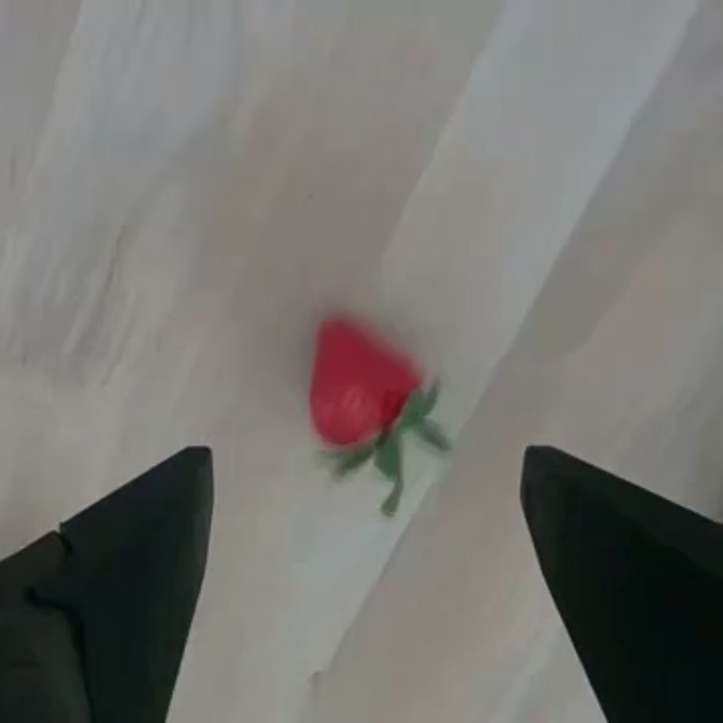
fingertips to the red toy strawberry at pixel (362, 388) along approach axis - 54 mm
